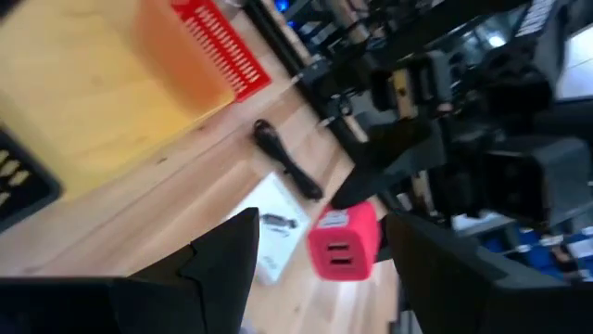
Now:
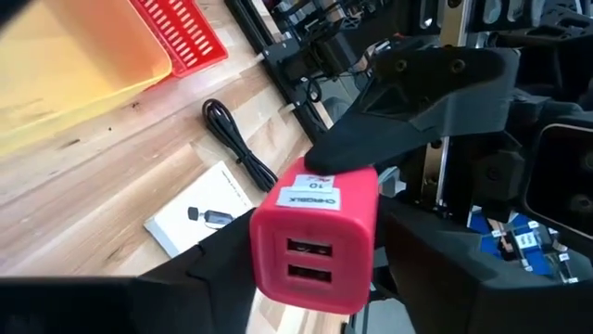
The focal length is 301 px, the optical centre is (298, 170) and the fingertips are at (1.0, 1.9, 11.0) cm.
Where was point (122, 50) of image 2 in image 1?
[193, 86]
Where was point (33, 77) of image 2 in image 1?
[132, 114]
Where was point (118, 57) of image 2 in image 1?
[190, 92]
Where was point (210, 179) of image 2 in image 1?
[265, 188]
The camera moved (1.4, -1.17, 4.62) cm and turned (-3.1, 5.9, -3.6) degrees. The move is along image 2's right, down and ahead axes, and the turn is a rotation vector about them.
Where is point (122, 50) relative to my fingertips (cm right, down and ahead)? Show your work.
Match in image 1: (193, 86)
Lens distortion: small
Without the rotation = (193, 86) rotated by (3.1, -5.9, 3.6) degrees = (161, 56)
Shift in x = 161 − 122 = 39 px
Pixels from centre = 161 − 298 = -137 px
Depth = (focal length × move right − pixels from centre × move ahead) / shift = (301 × 1.4 − (-137) × 4.62) / 39 = (421.4 − (-632.94)) / 39 = 1054.34 / 39 = 27.0 cm
Right of the camera ≈ -16.0 cm
Down from the camera ≈ -10.8 cm
From the fingertips = (right, down, depth) − fingertips = (-16.0, -10.8, 27.0) − (1.0, 1.9, 11.0) = (-17.0, -12.7, 16.0) cm
Between the fingers? no
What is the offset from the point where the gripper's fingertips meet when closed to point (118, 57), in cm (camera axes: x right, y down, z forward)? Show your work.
Match in image 1: (190, 92)
Lens distortion: small
Without the rotation = (190, 92) rotated by (3.1, -5.9, 3.6) degrees = (157, 62)
Shift in x = 157 − 118 = 39 px
Pixels from centre = 157 − 298 = -141 px
Depth = (focal length × move right − pixels from centre × move ahead) / shift = (301 × 1.4 − (-141) × 4.62) / 39 = (421.4 − (-651.42)) / 39 = 1072.82 / 39 = 27.5 cm
Right of the camera ≈ -16.7 cm
Down from the camera ≈ -10.3 cm
From the fingertips = (right, down, depth) − fingertips = (-16.7, -10.3, 27.5) − (1.0, 1.9, 11.0) = (-17.7, -12.2, 16.5) cm
Between the fingers? no
